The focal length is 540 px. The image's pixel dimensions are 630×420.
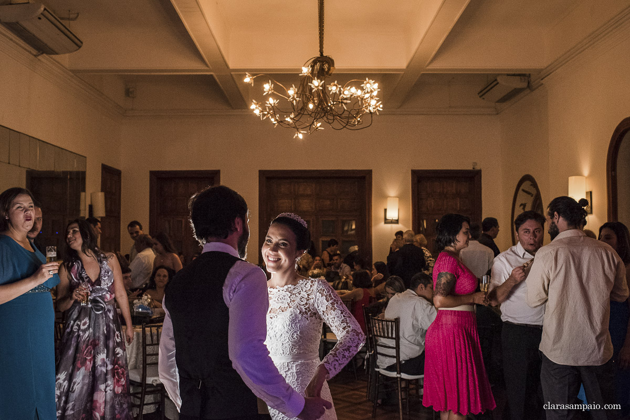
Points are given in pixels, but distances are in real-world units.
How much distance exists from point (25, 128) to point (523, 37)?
6.98 m

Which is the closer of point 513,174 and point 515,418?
point 515,418

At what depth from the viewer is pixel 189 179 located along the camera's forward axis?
11.0 meters

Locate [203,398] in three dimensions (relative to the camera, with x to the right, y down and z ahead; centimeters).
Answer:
(-32, 54, 156)

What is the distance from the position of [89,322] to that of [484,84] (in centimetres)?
897

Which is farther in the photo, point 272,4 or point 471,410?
point 272,4

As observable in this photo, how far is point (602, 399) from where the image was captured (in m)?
3.11

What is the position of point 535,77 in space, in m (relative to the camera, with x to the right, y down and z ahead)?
(3.53, -2.13, 8.66)

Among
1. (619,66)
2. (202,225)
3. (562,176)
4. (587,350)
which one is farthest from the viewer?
(562,176)

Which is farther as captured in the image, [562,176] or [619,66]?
[562,176]

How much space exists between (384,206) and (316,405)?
924 centimetres

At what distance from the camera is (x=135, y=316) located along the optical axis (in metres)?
5.11

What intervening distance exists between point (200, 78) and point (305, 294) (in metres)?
8.74

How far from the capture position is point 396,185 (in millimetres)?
10797

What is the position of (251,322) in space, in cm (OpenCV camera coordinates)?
(-18, 32, 153)

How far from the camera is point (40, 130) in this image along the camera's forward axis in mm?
7332

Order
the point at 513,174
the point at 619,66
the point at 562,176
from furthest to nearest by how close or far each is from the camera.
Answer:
the point at 513,174
the point at 562,176
the point at 619,66

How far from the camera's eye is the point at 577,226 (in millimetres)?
3318

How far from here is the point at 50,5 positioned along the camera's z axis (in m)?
6.98

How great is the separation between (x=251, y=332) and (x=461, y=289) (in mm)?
2255

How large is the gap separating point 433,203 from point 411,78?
126 inches

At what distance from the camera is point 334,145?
10789 mm

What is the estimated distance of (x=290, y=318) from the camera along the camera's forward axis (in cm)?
220
